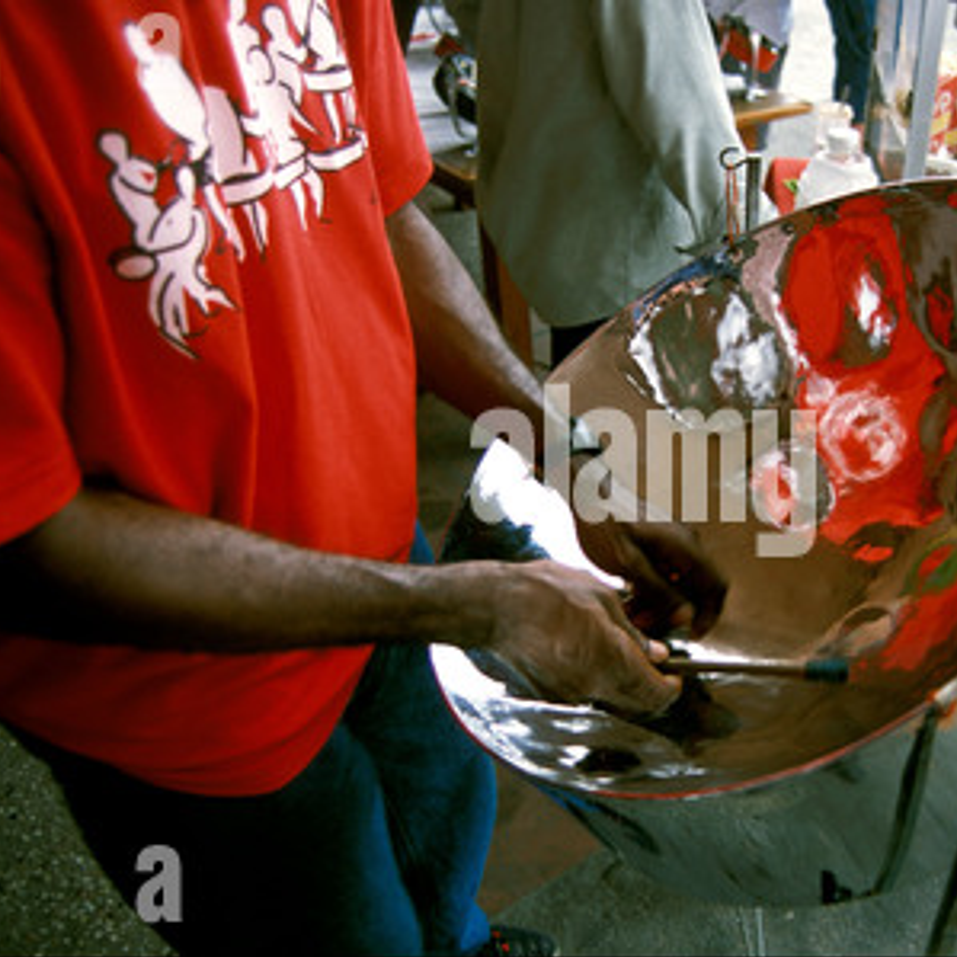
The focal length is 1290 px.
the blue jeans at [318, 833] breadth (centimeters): 35.1
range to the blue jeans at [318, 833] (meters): 1.031
